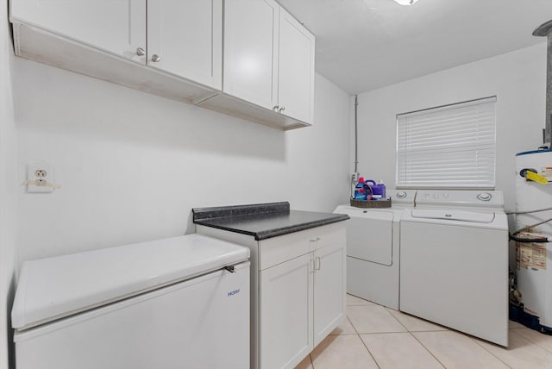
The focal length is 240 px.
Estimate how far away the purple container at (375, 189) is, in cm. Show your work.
Opposite edges: (365, 184), (384, 184)
True size ≈ 21.5 cm
Apparent size = 384 − 365 = 19 px
Distance from the camera = focal length × true size ÷ apparent size = 240 × 21.5 ÷ 19 = 271.6 cm
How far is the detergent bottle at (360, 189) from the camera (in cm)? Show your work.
Opposite edges: (360, 176), (360, 200)
True size ≈ 26.3 cm
Apparent size = 200 − 176 = 24 px
Distance from the camera = focal length × true size ÷ apparent size = 240 × 26.3 ÷ 24 = 263.0 cm
